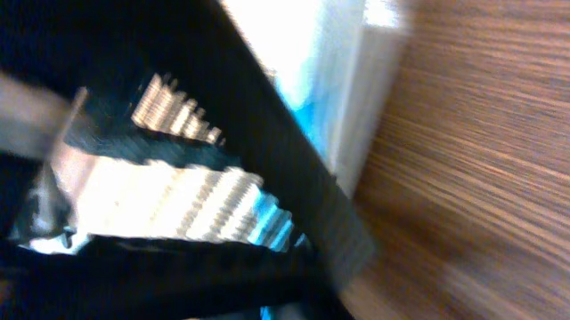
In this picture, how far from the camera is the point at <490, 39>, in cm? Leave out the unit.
7.5
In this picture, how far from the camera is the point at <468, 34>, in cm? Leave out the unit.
7.9
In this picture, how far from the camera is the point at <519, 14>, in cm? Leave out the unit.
7.1
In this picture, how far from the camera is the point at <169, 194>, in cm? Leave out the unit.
22.9
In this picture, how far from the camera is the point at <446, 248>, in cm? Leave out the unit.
8.3
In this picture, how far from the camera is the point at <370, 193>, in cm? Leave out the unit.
10.1
